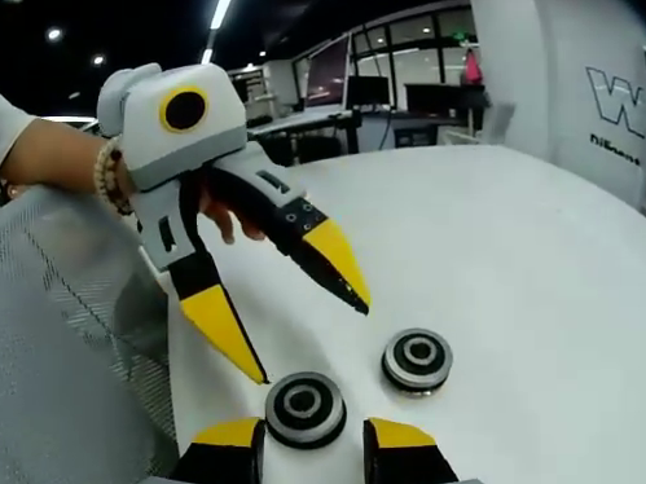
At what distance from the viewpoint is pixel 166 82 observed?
0.364 ft

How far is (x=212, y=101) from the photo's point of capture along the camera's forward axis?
0.425 ft

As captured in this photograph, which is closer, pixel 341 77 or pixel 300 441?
pixel 300 441

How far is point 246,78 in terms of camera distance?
469.3cm

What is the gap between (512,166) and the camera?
0.617m

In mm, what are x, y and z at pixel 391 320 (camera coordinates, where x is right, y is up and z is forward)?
(51, -57, 192)

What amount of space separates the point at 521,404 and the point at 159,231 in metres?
0.231

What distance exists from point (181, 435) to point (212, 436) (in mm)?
86

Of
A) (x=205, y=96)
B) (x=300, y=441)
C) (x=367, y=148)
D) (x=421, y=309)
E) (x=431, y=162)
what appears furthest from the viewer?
(x=367, y=148)

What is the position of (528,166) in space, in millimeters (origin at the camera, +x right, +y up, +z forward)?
(630, 263, 650)

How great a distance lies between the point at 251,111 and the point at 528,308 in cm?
465.4

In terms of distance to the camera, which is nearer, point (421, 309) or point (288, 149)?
point (421, 309)

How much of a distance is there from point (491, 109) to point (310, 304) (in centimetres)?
247.8

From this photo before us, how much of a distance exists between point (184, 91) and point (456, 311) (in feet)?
0.769

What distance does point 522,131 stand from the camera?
152.6 centimetres

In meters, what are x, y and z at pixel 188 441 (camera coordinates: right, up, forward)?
(-0.080, -0.115, 0.115)

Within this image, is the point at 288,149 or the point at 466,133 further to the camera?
the point at 288,149

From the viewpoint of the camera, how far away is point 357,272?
12.8 cm

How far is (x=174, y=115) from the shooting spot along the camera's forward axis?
0.119 meters

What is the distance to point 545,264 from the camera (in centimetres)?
23.2

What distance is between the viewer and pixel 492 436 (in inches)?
3.99

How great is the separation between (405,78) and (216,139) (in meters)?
4.347

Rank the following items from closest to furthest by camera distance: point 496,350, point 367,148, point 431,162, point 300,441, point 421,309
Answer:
point 300,441
point 496,350
point 421,309
point 431,162
point 367,148
